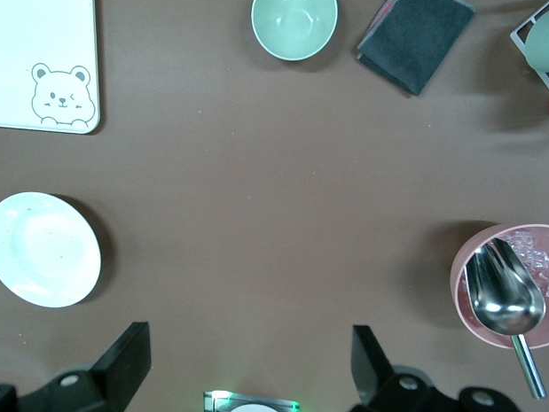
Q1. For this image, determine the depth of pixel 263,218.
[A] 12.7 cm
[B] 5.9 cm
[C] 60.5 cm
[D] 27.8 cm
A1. C

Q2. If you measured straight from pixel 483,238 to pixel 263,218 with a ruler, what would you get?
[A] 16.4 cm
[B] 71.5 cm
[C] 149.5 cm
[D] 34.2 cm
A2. D

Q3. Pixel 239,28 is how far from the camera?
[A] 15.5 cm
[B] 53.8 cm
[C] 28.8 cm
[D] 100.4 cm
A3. B

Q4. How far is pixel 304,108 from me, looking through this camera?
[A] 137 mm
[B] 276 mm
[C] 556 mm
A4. C

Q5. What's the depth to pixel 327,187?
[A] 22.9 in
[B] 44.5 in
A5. A

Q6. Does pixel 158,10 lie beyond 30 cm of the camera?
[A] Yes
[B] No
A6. A

